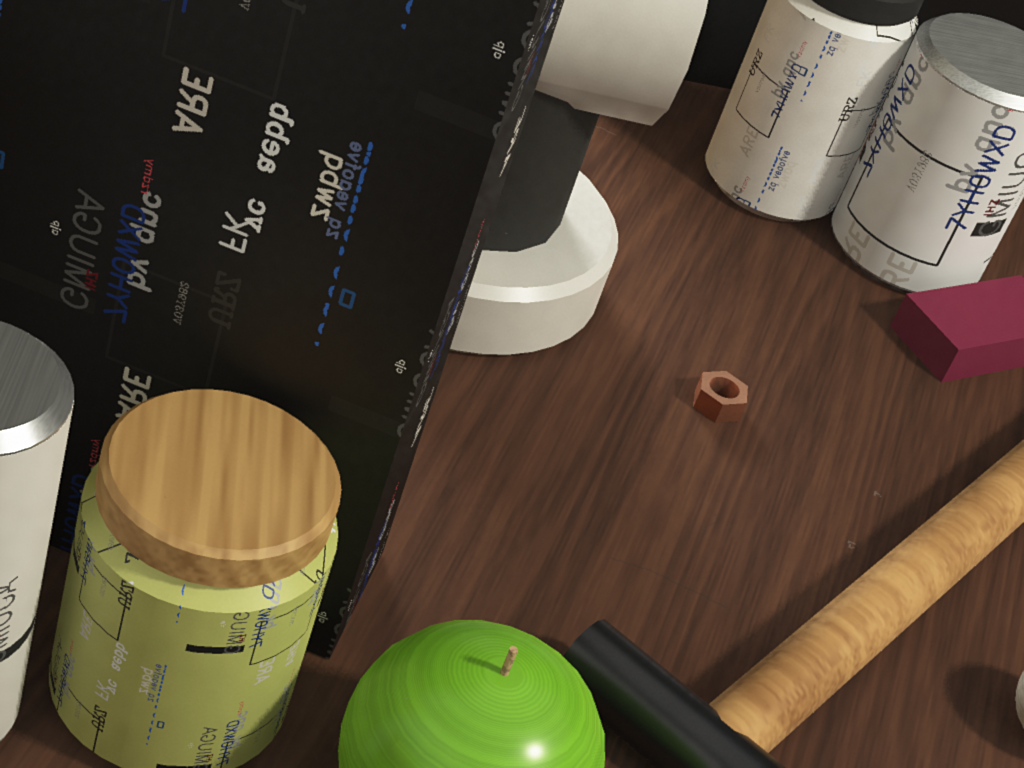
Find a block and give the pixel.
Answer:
[965,327]

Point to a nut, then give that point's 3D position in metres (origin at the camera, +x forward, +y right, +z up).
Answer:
(720, 396), at (0.802, 0.083, -0.005)

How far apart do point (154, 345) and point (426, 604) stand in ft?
0.480

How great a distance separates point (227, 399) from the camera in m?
0.587

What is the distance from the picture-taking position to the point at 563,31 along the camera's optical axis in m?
0.715

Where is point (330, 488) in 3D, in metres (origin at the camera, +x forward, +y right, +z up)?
(0.571, -0.052, -0.030)

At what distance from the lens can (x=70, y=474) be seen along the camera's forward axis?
639 mm

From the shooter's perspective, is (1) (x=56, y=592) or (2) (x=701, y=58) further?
(2) (x=701, y=58)

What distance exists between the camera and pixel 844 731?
2.281ft

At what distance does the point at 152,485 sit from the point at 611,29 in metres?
0.262

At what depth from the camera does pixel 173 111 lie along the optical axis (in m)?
0.548

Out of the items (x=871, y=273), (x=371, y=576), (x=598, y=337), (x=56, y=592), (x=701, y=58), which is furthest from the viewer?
(x=701, y=58)

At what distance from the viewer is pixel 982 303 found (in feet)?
2.920

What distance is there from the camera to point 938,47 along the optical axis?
86.2 cm

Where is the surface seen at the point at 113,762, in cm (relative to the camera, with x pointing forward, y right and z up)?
(59.5, -11.8, -11.2)

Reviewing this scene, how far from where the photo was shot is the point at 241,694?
580 millimetres

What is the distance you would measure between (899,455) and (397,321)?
12.63 inches

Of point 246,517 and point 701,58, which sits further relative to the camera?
point 701,58

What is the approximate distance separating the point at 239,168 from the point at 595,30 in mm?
205
